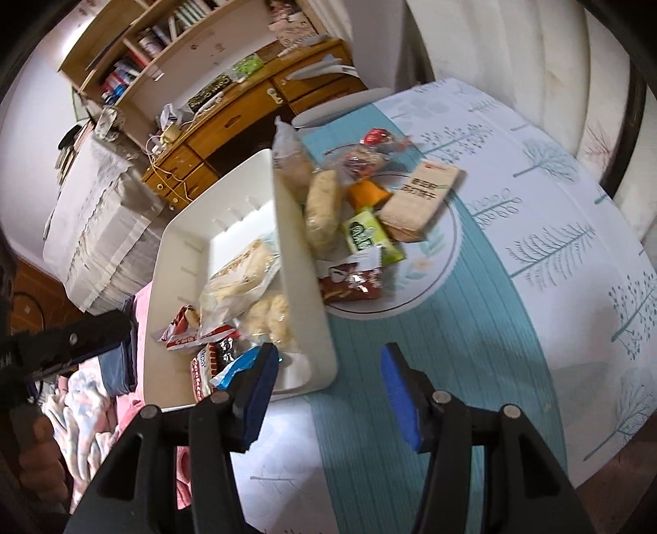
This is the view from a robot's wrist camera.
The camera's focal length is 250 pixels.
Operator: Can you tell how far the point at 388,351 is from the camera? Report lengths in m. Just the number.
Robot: 0.110
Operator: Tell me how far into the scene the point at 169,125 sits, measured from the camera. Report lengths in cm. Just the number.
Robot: 89.9
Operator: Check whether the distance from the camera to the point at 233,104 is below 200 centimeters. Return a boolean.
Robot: true
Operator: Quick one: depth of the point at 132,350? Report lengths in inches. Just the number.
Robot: 26.8
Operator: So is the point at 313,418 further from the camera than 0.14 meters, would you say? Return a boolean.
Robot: true
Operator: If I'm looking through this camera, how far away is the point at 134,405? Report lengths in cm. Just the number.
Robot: 54.8
